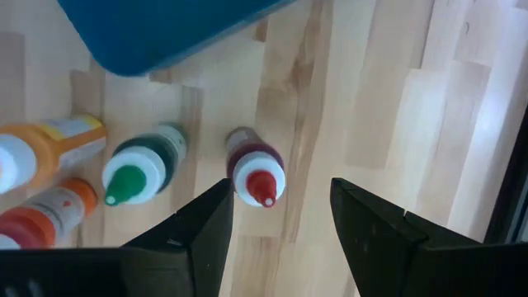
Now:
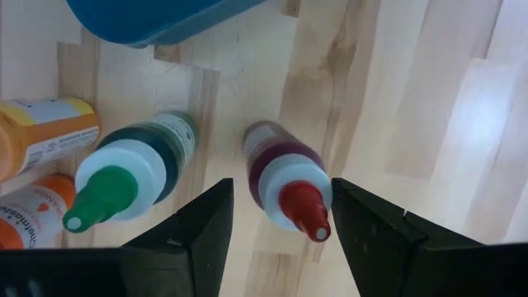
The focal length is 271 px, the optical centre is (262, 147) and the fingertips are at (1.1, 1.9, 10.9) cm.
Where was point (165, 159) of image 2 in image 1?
[164, 160]
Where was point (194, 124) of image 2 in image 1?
[184, 132]
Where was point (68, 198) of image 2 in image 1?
[83, 195]
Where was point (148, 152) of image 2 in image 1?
[151, 154]
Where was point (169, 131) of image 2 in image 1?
[166, 139]
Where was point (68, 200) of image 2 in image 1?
[84, 197]
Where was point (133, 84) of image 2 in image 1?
[133, 102]
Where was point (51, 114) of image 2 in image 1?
[74, 129]
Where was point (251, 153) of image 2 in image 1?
[229, 153]
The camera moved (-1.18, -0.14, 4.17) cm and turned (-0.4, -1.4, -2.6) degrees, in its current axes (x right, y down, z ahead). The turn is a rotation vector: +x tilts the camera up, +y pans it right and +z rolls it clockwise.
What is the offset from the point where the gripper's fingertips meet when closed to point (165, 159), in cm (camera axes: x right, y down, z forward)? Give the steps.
Match in image 1: (164, 160)
Lens distortion: small
Corrected for the turn = (164, 160) rotated by (0.4, 1.4, 2.6) degrees = (171, 154)
Shift in x = 171 - 165 = 6 px, too small to triangulate
Estimated depth ≈ 10.4 cm
Right of the camera = (x - centre x) × depth / focal length = (165 - 262) × 10.4 / 271 = -3.7 cm
Down from the camera = (y - centre y) × depth / focal length = (159 - 147) × 10.4 / 271 = 0.5 cm
From the fingertips = (right, down, depth) - fingertips = (-3.7, 0.5, 10.4) - (1.1, 1.9, 10.9) = (-4.8, -1.4, -0.5) cm
Between the fingers? maybe
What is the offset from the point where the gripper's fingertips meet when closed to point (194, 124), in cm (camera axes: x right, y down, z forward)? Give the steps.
Match in image 1: (184, 132)
Lens distortion: small
Corrected for the turn = (184, 132) rotated by (0.4, 1.4, 2.6) degrees = (192, 127)
Shift in y = 127 - 124 = 3 px, too small to triangulate
Estimated depth ≈ 17.8 cm
Right of the camera = (x - centre x) × depth / focal length = (194 - 262) × 17.8 / 271 = -4.5 cm
Down from the camera = (y - centre y) × depth / focal length = (124 - 147) × 17.8 / 271 = -1.5 cm
From the fingertips = (right, down, depth) - fingertips = (-4.5, -1.5, 17.8) - (1.1, 1.9, 10.9) = (-5.6, -3.4, 6.9) cm
Between the fingers? no
